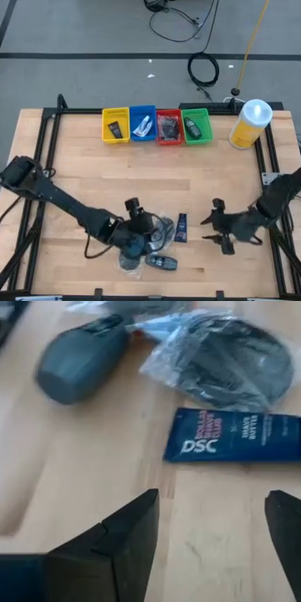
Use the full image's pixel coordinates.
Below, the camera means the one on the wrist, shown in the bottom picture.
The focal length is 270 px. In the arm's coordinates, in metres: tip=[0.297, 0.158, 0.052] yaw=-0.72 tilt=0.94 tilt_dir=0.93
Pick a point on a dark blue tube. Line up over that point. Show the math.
Dark blue tube: at (246, 438)
Spot straight below the gripper: (214, 540)
Gap right in the image ≈ 0.023 m
Gap up in the image ≈ 0.054 m
Image right, in the arm's axes = (cos(yaw), sin(yaw)) = (cos(-0.72), sin(-0.72)) = (0.752, -0.659)
Image up, in the arm's axes = (-sin(yaw), cos(yaw)) = (0.659, 0.752)
Move = gap right × image right + gap up × image up = 0.023 × (0.752, -0.659) + 0.054 × (0.659, 0.752) = (0.053, 0.025) m
Target = tip + move = (0.297, 0.158) + (0.053, 0.025) = (0.350, 0.183) m
Distance to move = √(0.053² + 0.025²) = 0.059 m
Lined up already (within 0.02 m)? 0.059 ≥ 0.02, so no
